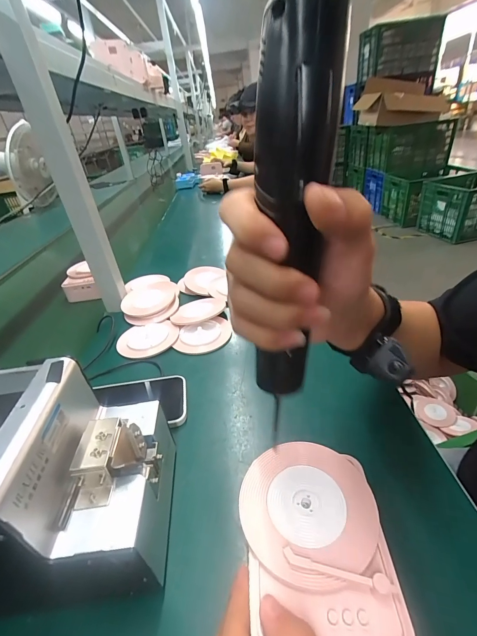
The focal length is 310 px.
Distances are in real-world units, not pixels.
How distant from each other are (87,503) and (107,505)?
1.6 centimetres

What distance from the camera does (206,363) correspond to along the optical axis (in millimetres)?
449

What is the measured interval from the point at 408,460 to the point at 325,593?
0.168 meters

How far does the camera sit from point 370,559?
0.206m

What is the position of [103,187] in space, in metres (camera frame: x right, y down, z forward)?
(-0.838, -0.809, 1.901)

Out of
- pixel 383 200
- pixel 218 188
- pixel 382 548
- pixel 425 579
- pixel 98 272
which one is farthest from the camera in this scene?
pixel 383 200

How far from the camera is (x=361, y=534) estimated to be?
0.219m

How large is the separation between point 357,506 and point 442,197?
8.033ft

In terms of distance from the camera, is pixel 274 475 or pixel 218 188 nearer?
pixel 274 475

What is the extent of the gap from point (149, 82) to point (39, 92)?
0.957m

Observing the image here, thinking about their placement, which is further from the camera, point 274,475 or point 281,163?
point 281,163

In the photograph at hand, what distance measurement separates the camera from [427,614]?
0.222m

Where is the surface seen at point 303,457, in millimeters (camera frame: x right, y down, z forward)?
(57, 122, 268)

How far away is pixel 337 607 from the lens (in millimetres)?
192

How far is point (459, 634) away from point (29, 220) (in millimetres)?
1867

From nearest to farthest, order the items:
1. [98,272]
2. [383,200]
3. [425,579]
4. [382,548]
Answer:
[382,548], [425,579], [98,272], [383,200]

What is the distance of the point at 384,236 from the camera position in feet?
7.636

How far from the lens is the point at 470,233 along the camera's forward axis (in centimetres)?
211.1

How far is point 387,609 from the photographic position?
0.189m

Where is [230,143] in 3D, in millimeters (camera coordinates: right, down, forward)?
(-59, -1368, 2398)

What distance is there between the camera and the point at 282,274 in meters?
0.158

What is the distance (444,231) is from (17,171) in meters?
2.573

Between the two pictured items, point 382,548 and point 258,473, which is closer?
point 382,548
